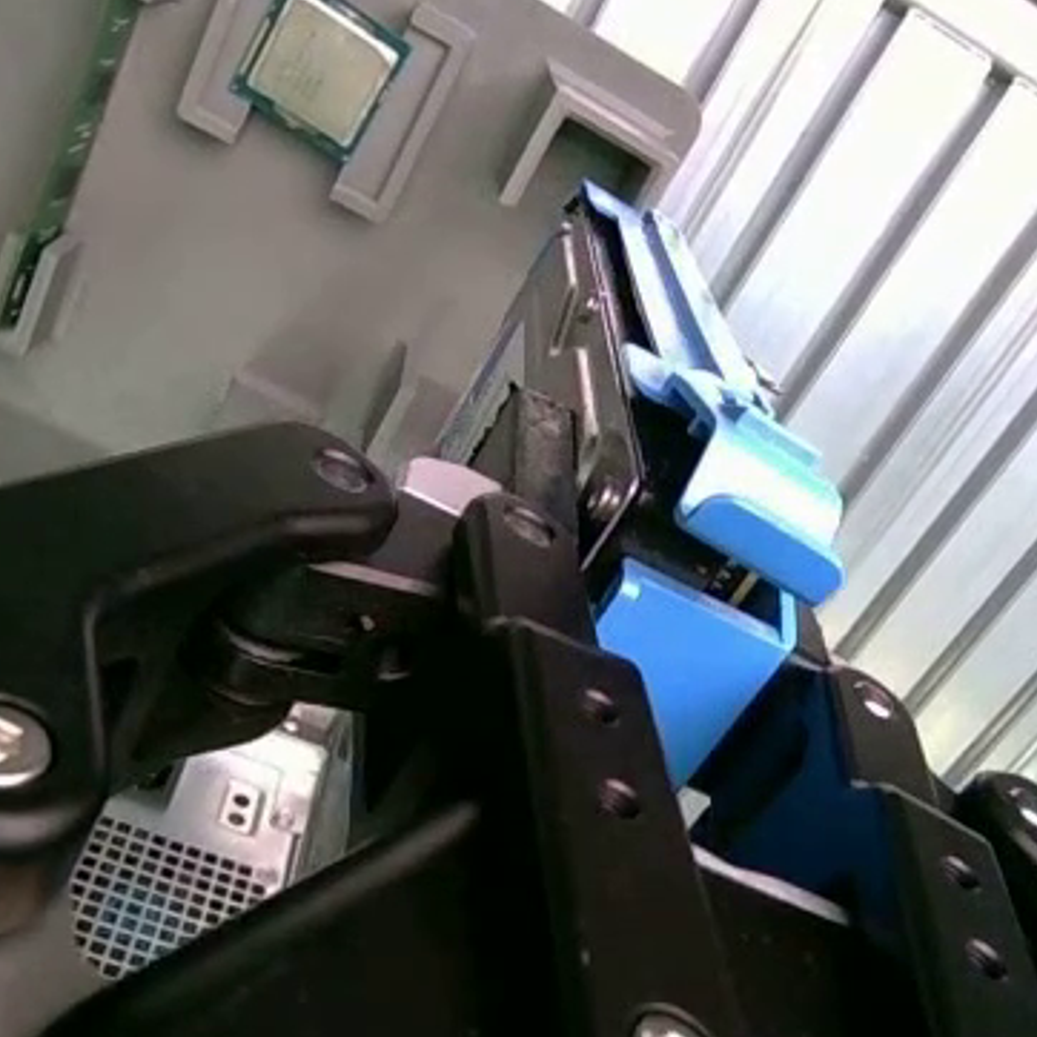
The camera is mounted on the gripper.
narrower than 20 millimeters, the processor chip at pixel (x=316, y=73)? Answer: No.
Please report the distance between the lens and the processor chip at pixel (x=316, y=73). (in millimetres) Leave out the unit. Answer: 313
